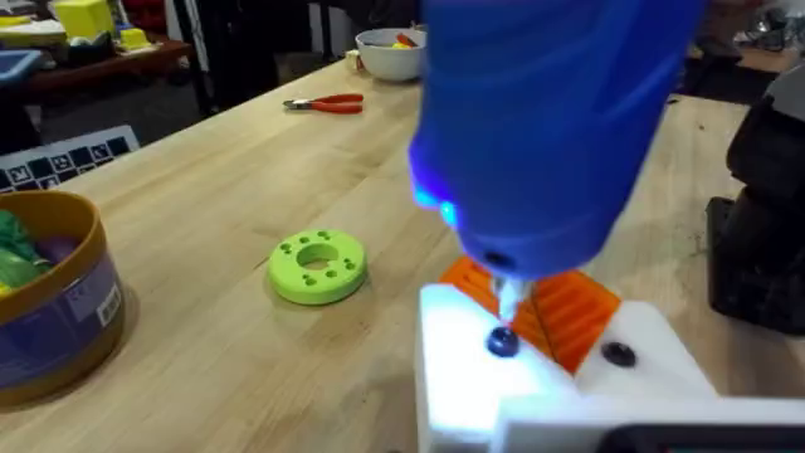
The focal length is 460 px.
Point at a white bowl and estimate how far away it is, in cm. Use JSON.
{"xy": [388, 53], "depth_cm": 80.9}
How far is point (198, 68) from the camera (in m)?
2.71
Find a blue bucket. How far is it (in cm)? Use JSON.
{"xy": [50, 315], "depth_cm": 29.1}
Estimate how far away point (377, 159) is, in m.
0.62
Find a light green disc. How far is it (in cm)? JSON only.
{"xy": [317, 266], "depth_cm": 43.4}
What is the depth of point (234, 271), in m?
0.43
